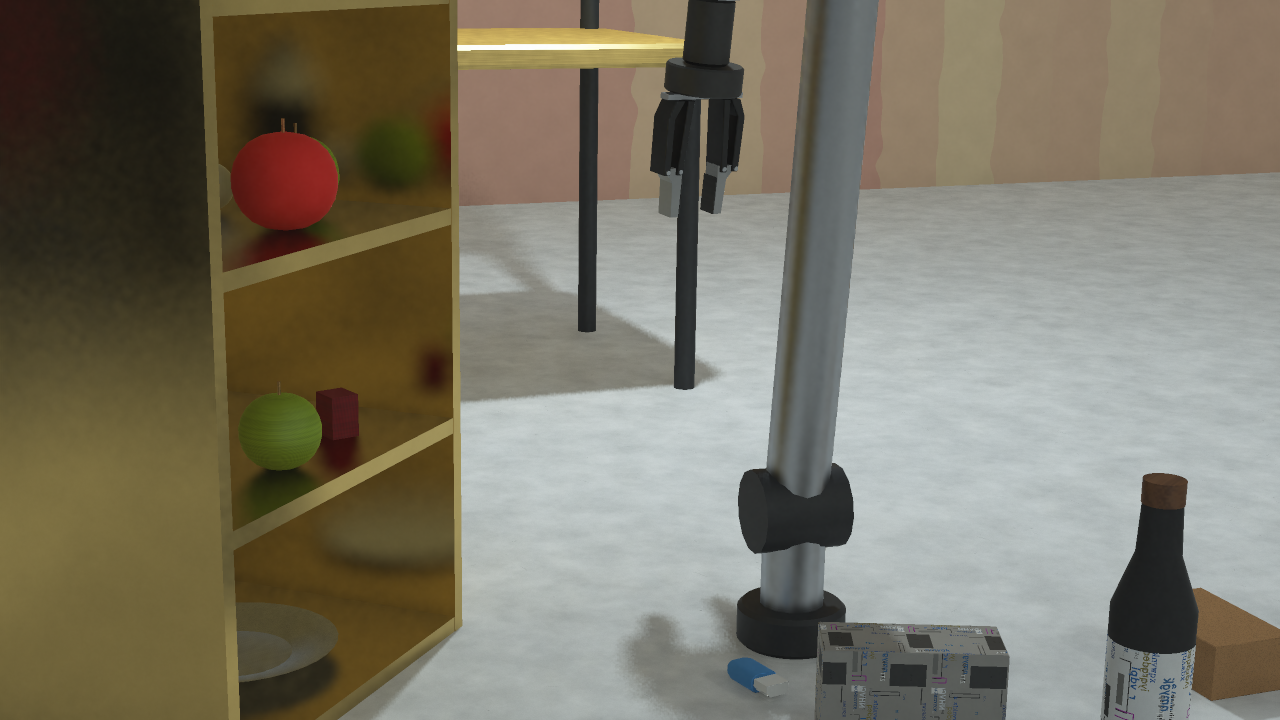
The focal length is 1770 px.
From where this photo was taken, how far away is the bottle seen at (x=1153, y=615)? 1.21 meters
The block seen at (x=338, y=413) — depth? 1.42 meters
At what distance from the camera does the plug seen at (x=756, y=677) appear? 1.42 meters
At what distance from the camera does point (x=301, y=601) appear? 1.57 meters
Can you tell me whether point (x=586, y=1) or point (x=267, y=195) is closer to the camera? Point (x=267, y=195)
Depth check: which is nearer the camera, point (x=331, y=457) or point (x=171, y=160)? Point (x=171, y=160)
